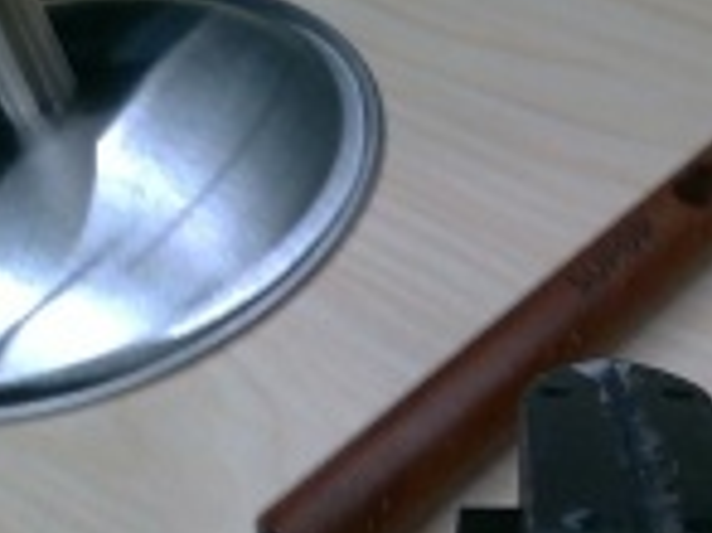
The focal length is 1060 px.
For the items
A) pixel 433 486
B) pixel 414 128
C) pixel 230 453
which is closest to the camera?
pixel 433 486

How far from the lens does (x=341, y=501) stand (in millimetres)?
167

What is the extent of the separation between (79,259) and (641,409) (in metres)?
0.17

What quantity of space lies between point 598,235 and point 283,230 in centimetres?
6.8

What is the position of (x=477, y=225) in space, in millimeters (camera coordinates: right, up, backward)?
(26, 8, -224)

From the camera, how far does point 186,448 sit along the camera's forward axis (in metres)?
0.20

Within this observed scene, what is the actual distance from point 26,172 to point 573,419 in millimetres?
186

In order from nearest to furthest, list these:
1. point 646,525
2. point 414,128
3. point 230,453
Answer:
point 646,525 < point 230,453 < point 414,128

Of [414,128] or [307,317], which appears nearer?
[307,317]

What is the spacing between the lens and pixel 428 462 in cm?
17.3

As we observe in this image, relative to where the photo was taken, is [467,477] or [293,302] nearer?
[467,477]

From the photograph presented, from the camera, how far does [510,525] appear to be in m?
0.09

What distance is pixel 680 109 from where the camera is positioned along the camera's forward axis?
0.24 m

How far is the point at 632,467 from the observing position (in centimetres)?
8.1

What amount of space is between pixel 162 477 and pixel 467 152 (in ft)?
0.33

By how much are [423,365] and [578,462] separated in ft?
0.39

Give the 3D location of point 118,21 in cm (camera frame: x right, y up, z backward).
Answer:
(-5.9, 6.2, -28.7)

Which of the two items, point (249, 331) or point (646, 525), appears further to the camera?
point (249, 331)

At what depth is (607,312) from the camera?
18.9 cm

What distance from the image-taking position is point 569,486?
7.9 centimetres

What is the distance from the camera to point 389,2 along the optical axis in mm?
286

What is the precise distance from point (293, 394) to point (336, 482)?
0.112 ft

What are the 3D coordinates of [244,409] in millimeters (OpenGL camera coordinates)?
(-20, -27, -200)
